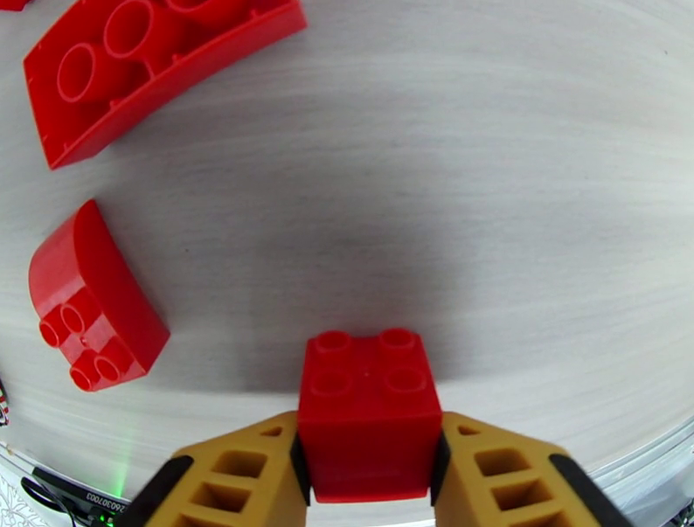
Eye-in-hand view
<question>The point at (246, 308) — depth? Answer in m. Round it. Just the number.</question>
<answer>0.10</answer>
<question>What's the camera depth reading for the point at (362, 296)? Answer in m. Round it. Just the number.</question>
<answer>0.10</answer>
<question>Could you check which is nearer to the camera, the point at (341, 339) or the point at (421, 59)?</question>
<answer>point at (421, 59)</answer>
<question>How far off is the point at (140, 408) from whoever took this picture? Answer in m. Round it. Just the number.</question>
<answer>0.11</answer>
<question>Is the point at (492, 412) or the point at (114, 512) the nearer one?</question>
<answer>point at (492, 412)</answer>
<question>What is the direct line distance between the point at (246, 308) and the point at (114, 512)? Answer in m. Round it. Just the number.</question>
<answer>0.18</answer>
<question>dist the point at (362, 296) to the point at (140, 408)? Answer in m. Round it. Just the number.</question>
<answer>0.09</answer>
